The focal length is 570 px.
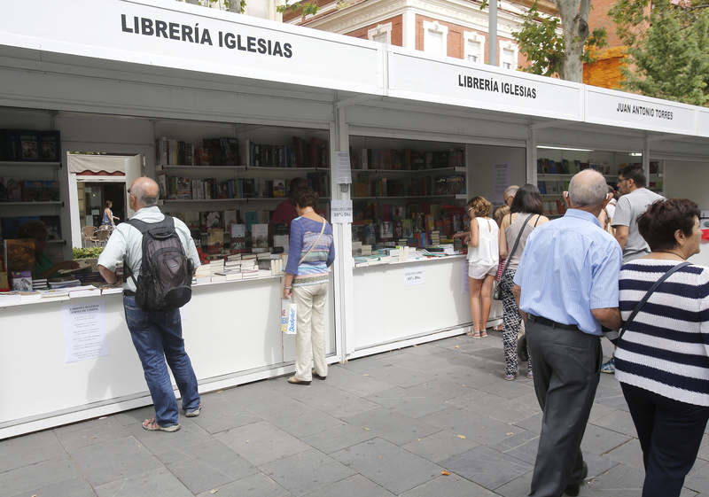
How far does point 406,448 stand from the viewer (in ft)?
12.1

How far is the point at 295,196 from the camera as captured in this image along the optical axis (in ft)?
16.4

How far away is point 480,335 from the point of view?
6.70m

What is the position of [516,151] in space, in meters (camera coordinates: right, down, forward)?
(2.13, -1.27, 7.52)

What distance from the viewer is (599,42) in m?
15.2

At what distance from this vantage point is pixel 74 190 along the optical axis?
23.0 feet

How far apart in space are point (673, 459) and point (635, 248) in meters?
3.06

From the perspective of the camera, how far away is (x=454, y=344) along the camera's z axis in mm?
6387

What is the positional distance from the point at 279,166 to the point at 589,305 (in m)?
5.31

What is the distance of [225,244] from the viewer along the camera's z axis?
283 inches

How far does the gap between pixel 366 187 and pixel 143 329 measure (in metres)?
4.90

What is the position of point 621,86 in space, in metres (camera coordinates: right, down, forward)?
(7.84, -4.76, 16.80)

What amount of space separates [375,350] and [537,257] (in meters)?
3.36

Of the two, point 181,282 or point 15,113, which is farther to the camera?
point 15,113

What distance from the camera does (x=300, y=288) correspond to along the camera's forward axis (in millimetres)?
4898

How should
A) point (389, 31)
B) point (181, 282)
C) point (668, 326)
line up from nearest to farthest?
point (668, 326)
point (181, 282)
point (389, 31)

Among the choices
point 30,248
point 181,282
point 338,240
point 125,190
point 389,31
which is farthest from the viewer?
point 389,31

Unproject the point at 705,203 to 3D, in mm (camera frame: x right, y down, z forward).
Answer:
(7066, -911, 11539)

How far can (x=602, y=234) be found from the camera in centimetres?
267

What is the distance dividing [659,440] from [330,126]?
156 inches

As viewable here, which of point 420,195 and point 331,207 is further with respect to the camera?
point 420,195

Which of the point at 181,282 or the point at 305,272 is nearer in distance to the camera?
the point at 181,282

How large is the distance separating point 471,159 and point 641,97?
7.50 feet
